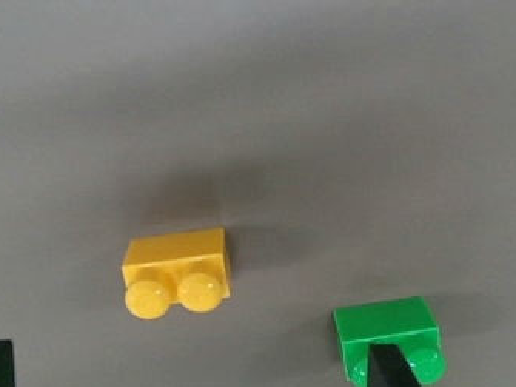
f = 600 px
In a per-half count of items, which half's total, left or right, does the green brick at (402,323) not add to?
left
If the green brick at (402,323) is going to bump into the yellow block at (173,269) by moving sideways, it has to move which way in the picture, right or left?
left
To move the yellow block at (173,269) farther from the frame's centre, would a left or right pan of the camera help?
right
